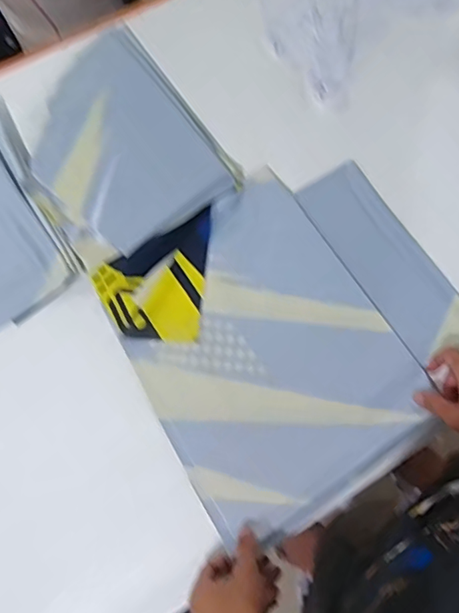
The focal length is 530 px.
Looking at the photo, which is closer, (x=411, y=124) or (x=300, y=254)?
(x=300, y=254)

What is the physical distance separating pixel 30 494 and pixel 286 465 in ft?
1.127

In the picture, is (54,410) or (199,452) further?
(54,410)

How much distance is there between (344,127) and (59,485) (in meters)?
0.647

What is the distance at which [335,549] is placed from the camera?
4.297 feet

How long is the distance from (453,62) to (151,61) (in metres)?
0.468

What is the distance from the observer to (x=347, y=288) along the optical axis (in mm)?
672

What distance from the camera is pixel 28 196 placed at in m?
0.715

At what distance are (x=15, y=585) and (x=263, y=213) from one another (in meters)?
0.554

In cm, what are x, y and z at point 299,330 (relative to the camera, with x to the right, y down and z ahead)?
(9.0, 2.8, 66.8)

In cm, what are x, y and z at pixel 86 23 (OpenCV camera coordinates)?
(-37.3, -73.9, 133.6)

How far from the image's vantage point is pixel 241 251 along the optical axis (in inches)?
27.22

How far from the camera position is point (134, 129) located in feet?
2.291

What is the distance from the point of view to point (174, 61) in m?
0.769

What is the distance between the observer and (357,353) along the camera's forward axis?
656 mm

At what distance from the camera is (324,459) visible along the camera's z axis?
0.640 meters

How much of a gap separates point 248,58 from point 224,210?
0.251 meters

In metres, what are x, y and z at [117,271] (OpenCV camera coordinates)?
(-0.146, -0.048, 0.707)

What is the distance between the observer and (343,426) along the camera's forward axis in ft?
2.110

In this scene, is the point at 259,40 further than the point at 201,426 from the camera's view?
Yes

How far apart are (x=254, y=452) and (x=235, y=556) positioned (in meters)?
0.111
